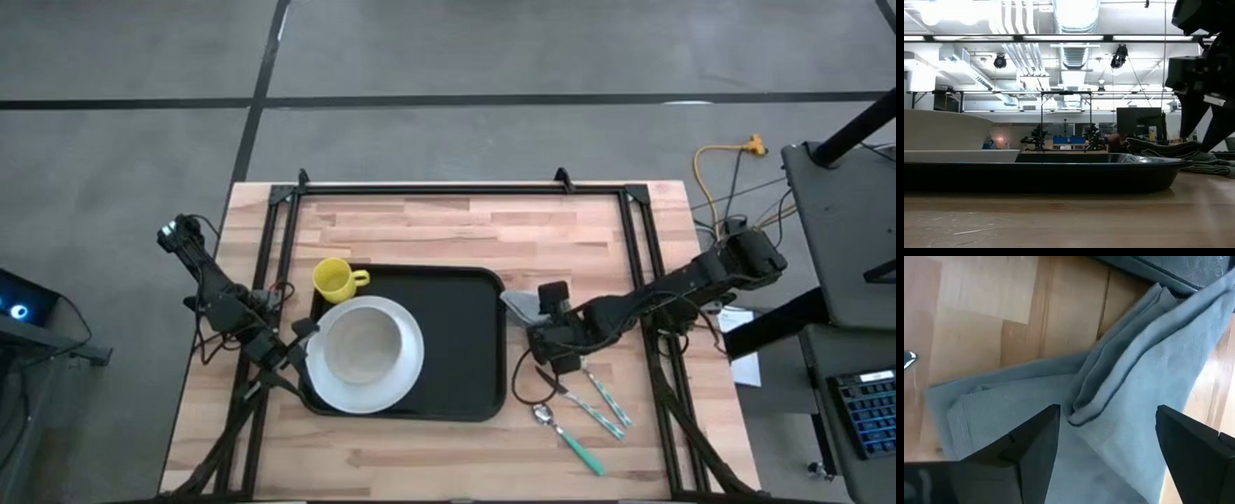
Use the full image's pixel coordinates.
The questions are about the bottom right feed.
How much left-right adjustment before the fingers are lined up with the folded grey napkin at (x=1148, y=380)? Use a full sentence.
The arm's lateral step to align the jaws with the folded grey napkin at (x=1148, y=380) is 2.2 centimeters right.
Project the fingertip-to-folded grey napkin at (x=1148, y=380) vector onto the approach axis: how long is it? Use a full sentence.
The approach-axis offset between the TCP and the folded grey napkin at (x=1148, y=380) is 2.5 centimeters.
Find how much the folded grey napkin at (x=1148, y=380) is above or below the end effector axis, per the wrist camera. Use a full sentence.
In the wrist camera image, the vertical offset of the folded grey napkin at (x=1148, y=380) from the gripper's pointing line is 1.0 centimeters up.
